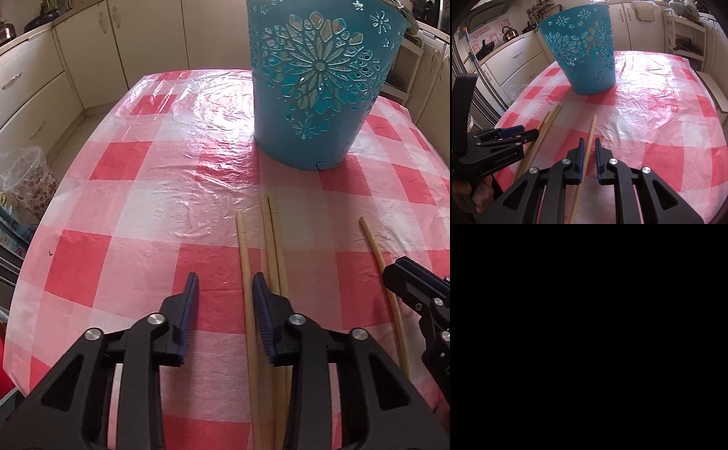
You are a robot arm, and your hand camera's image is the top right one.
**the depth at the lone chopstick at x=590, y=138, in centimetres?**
14.0 cm

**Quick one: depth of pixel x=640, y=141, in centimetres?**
11.8 cm

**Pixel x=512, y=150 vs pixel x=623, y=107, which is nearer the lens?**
Pixel x=512, y=150

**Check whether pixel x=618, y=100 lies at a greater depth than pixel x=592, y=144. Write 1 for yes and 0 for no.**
1

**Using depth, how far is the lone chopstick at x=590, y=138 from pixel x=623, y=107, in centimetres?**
7.3 cm

